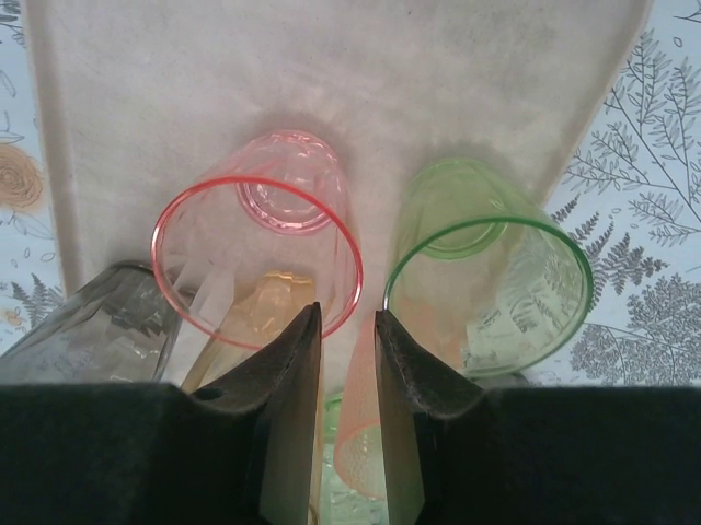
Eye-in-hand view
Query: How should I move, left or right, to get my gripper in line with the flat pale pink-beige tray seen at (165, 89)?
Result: left
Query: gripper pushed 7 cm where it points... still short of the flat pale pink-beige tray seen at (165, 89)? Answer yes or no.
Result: yes
